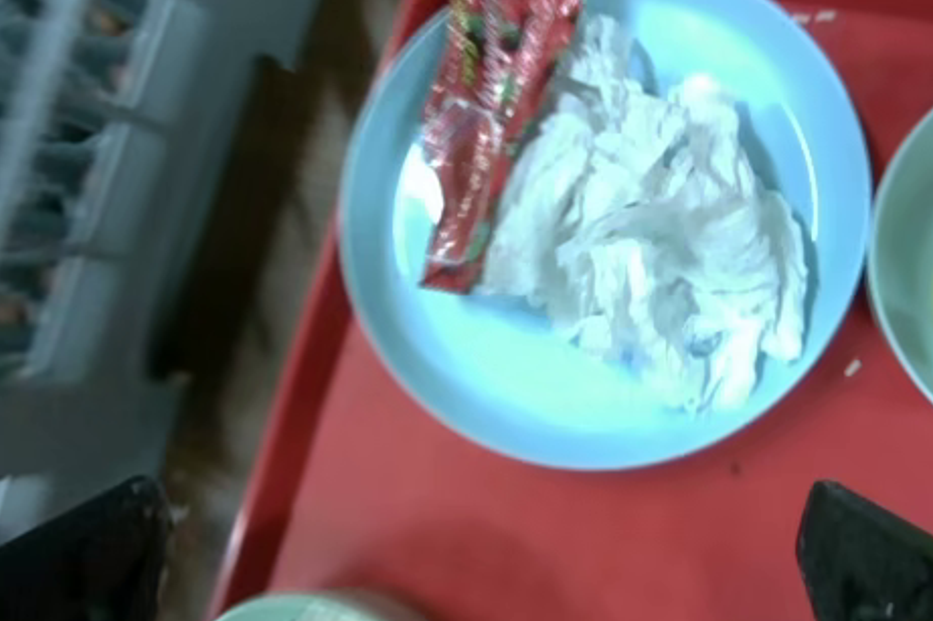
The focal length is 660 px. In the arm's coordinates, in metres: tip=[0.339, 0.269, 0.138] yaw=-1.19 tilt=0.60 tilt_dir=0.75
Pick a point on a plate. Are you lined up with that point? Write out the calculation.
Plate: at (551, 405)
Going straight down, the gripper lands at: (582, 415)
Offset right in the picture ≈ -0.012 m
Offset up in the picture ≈ 0.004 m
Picture right, in the arm's axes = (cos(yaw), sin(yaw)) = (cos(-1.19), sin(-1.19)) = (0.372, -0.928)
Picture up, in the arm's axes = (-sin(yaw), cos(yaw)) = (0.928, 0.372)
Move = offset right × picture right + offset up × picture up = -0.012 × (0.372, -0.928) + 0.004 × (0.928, 0.372) = (-0.001, 0.013) m
Goal = tip + move = (0.339, 0.269) + (-0.001, 0.013) = (0.338, 0.282) m
Length of the move = √((-0.001)² + 0.013²) = 0.013 m
Lined up (within 0.02 m)? 0.013 < 0.02, so yes
